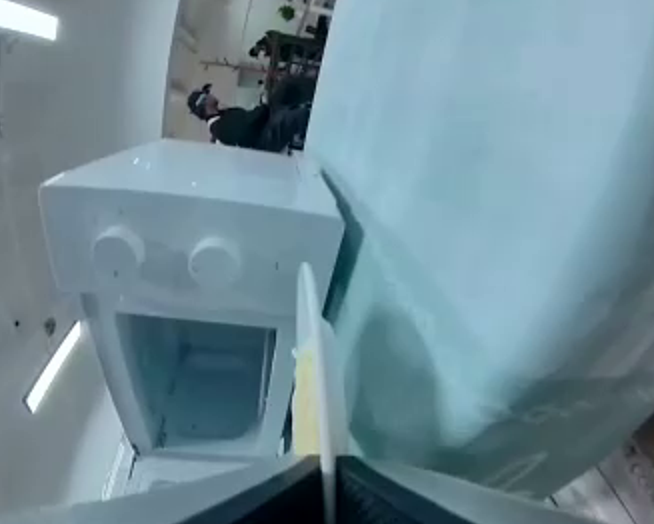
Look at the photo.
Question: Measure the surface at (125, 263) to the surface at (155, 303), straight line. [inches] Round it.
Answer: It comes to 2 in.

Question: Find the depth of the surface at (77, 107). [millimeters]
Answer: Roughly 2776 mm.

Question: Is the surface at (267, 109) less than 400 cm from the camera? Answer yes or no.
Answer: Yes

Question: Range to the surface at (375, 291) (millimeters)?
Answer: Roughly 194 mm.

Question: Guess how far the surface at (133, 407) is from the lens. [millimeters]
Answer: Somewhere near 331 mm.

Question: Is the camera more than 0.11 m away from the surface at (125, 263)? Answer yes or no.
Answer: Yes

